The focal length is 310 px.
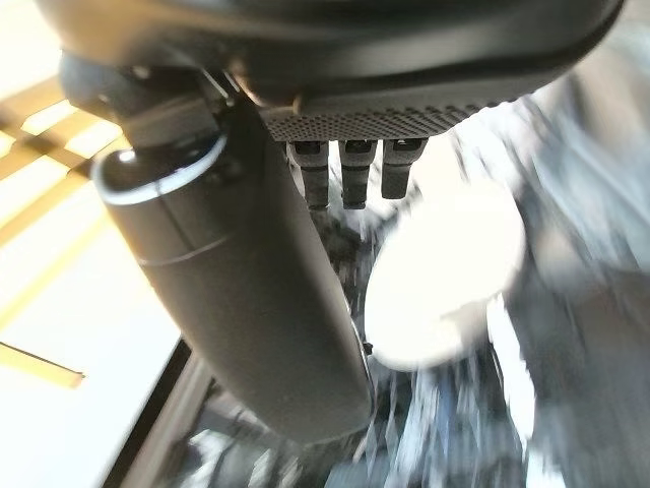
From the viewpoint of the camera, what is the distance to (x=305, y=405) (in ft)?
0.29

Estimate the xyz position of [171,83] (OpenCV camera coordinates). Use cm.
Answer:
(-2.4, -2.7, 4.8)

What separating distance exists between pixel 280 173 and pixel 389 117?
0.03m

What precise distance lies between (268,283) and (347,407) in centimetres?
5.7

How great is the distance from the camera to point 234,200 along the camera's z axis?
53mm

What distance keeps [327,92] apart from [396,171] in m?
0.10

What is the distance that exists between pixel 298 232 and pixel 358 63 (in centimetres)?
3.3

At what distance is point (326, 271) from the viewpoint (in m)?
0.08

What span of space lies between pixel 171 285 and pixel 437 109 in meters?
0.07

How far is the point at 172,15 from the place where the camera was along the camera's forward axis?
0.136ft

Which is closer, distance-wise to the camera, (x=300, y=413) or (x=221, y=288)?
(x=221, y=288)

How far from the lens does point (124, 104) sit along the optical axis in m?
0.05

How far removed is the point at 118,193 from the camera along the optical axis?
0.05 m

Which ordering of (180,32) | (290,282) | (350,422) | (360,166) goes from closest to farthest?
(180,32), (290,282), (350,422), (360,166)

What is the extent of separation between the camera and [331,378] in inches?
3.34

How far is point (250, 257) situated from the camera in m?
0.06

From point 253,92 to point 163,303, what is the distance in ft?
0.16

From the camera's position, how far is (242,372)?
75mm

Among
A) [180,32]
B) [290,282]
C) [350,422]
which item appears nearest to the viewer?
[180,32]

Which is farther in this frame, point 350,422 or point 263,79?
point 350,422

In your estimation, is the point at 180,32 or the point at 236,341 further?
the point at 236,341

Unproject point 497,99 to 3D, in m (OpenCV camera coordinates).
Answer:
(0.036, -0.032, 0.062)

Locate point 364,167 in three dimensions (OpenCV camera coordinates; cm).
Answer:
(2.2, -4.5, 15.5)
